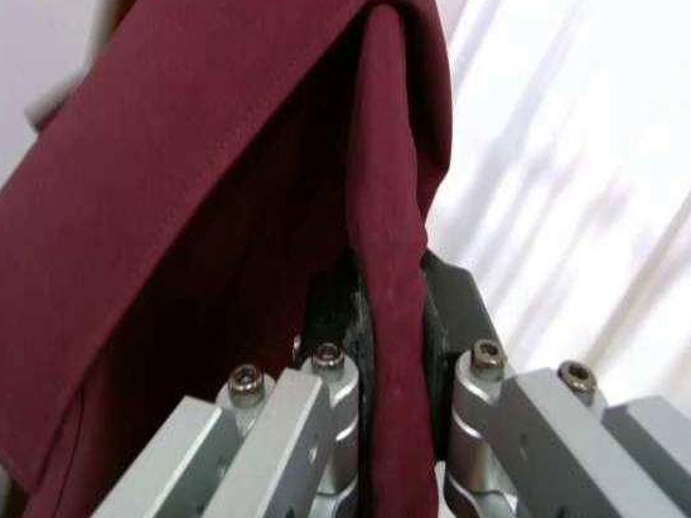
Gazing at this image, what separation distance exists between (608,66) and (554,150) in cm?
7.9

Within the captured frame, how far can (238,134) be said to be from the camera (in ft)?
0.367

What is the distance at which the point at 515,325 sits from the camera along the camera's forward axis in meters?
0.472

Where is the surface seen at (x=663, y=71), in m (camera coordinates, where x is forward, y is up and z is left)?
(0.400, 0.136, -0.308)

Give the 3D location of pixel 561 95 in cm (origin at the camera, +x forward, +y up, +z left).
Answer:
(45.5, 13.5, -23.7)

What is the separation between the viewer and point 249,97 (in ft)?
0.364

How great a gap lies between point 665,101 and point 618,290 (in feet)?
0.466

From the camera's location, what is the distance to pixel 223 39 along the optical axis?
0.112 metres

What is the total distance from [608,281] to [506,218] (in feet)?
0.384

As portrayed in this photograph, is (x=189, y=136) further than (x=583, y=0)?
No

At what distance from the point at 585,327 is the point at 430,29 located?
1.275 feet

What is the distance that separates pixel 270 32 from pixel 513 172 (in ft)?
1.414

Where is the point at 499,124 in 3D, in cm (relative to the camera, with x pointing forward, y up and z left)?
(49.3, 12.0, -18.3)

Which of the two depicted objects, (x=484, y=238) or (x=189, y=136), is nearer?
(x=189, y=136)

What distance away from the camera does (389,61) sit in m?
0.112

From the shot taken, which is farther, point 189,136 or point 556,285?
point 556,285

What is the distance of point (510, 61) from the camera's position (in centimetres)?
48.7

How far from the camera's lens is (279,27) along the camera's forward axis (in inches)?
4.37

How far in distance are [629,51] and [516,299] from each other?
0.220 metres

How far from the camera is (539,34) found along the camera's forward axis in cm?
47.1

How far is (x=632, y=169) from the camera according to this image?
1.341 feet
